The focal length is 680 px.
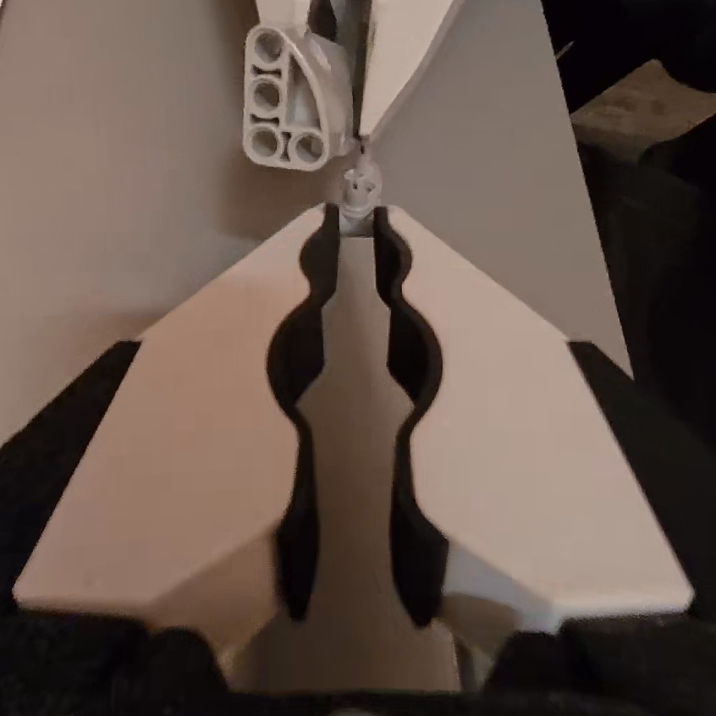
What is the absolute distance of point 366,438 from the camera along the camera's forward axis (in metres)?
0.19

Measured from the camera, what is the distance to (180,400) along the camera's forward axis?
88mm

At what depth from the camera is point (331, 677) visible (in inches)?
6.77

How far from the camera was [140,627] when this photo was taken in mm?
66

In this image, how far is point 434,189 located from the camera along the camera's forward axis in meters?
0.22

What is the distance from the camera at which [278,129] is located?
11.5 centimetres

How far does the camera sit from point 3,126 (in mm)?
156

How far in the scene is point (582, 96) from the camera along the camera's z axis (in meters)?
0.53

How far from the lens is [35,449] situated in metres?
0.08
